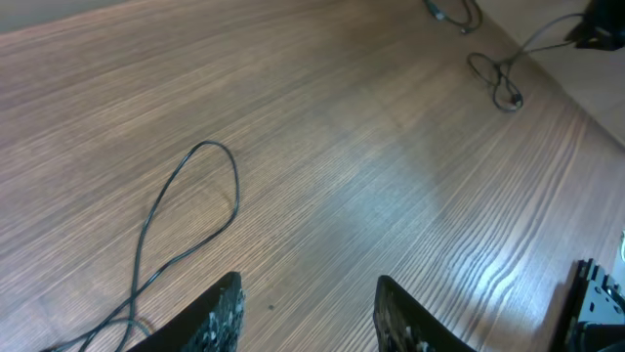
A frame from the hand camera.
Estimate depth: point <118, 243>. 309 mm.
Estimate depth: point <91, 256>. 297 mm.
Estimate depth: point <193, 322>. 63 mm.
